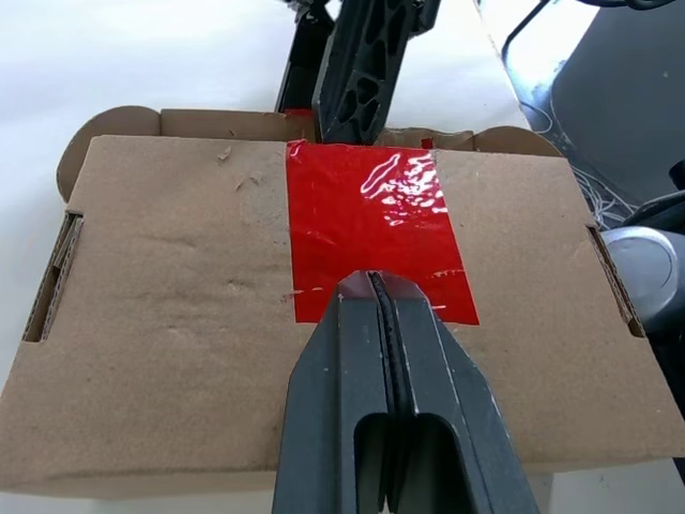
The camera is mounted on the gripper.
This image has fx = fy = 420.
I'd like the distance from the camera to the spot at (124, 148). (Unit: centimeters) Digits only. 12.5
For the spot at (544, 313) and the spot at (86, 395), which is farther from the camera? spot at (544, 313)
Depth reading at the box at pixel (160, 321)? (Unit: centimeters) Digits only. 9.8
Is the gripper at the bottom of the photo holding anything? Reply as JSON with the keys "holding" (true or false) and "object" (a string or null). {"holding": false, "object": null}
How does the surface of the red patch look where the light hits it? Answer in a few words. Shiny, with wrinkled white glare
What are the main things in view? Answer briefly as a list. Cardboard box, red patch, dark gripper, black robot part, cables, white table
